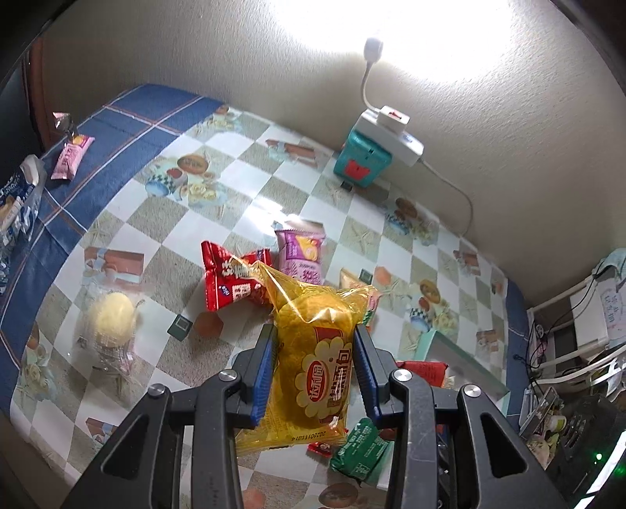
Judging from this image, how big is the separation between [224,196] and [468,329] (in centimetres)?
46.1

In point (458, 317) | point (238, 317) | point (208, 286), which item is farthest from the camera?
point (458, 317)

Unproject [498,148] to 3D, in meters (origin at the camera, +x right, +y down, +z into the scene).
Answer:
(0.340, -0.218, 0.296)

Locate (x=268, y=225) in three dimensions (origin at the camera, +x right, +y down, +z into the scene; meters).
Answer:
(-0.056, -0.056, 0.303)

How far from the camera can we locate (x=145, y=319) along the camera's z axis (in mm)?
201

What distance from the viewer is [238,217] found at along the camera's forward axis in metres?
0.292

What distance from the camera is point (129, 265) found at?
214 mm

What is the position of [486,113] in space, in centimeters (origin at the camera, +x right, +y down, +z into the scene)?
(29.4, -26.1, 25.8)

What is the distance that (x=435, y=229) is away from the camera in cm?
44.0

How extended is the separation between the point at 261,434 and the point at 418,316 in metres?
0.303

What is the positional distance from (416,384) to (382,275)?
0.914ft

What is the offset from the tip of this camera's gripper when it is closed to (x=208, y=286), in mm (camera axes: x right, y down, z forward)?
(-96, -19, 77)

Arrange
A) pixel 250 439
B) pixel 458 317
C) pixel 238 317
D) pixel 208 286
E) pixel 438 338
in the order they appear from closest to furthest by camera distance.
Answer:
pixel 250 439 → pixel 208 286 → pixel 238 317 → pixel 438 338 → pixel 458 317

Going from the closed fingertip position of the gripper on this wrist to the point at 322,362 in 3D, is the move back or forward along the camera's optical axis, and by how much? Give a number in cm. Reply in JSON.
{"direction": "back", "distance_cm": 3.1}

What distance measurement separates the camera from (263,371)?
0.080 metres

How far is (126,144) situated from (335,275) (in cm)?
40.3

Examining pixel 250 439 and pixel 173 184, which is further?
pixel 173 184

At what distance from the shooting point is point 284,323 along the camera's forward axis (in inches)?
4.18

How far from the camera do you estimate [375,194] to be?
0.416 metres

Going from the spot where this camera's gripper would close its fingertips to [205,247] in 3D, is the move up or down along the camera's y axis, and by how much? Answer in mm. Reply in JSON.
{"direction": "up", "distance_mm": 56}

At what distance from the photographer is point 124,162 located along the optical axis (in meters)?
0.256

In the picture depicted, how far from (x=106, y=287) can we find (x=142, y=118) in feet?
1.107

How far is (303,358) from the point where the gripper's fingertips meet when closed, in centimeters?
3.3

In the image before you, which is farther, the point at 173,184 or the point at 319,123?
the point at 319,123

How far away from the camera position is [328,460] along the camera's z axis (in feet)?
0.670

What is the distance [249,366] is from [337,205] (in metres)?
0.320

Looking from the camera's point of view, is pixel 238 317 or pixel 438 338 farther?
pixel 438 338
